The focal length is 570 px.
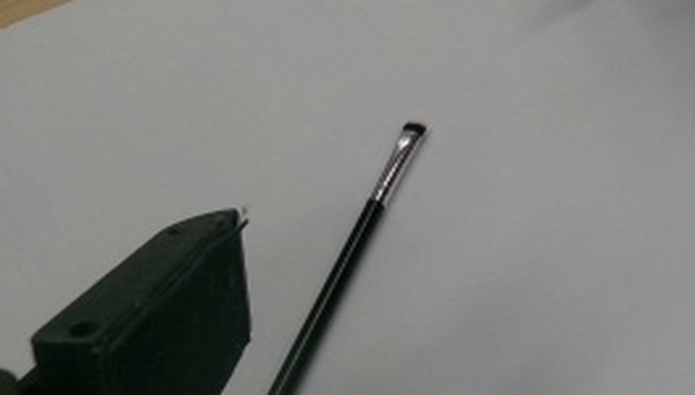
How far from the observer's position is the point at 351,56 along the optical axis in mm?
295

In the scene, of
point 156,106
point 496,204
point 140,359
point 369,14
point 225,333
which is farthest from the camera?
point 369,14

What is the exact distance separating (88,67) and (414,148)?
18.6 centimetres

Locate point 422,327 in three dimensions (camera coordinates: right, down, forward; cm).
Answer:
(2.6, 4.5, 19.4)

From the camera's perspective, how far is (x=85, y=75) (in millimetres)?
317

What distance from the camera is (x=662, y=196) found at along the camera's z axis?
21.1 cm

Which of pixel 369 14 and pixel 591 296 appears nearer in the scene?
pixel 591 296

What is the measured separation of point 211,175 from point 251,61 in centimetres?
7.8

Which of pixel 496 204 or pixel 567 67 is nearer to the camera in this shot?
pixel 496 204

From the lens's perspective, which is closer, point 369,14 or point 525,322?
point 525,322

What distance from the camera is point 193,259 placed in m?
0.084

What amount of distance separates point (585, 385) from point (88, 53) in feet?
0.974

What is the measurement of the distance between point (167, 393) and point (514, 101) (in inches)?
8.58

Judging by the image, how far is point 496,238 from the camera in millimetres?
212

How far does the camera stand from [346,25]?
314mm

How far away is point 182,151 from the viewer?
26.9cm

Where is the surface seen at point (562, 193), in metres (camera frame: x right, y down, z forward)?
(0.086, -0.002, 0.220)

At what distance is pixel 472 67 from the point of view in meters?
0.277

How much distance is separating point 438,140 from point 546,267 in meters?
0.077

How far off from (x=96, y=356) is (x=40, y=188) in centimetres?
23.0

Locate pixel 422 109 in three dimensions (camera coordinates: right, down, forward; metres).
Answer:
(0.035, -0.041, 0.263)

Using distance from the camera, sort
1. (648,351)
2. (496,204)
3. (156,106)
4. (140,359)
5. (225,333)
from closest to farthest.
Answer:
(140,359)
(225,333)
(648,351)
(496,204)
(156,106)

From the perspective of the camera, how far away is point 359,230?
0.720 ft
